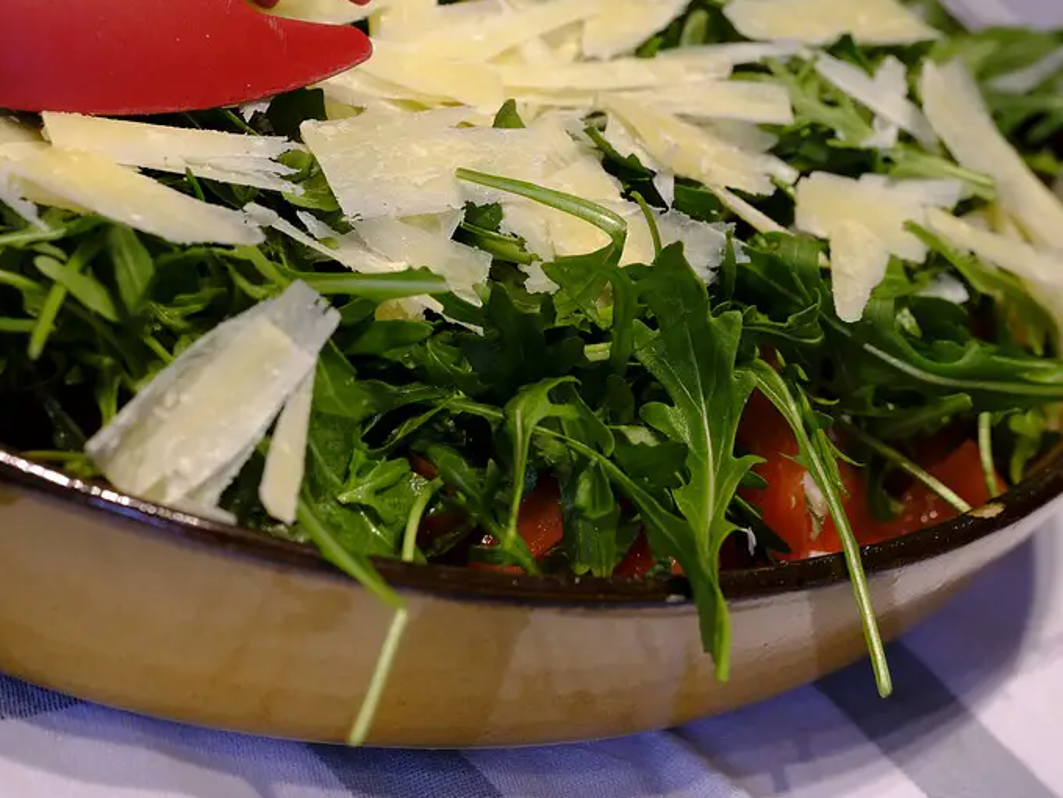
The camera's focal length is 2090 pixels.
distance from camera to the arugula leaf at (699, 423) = 0.38 m.
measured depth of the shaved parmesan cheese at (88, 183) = 0.37 m.
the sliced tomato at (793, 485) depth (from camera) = 0.41 m.
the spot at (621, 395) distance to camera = 0.39 m.
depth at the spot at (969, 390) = 0.43 m.
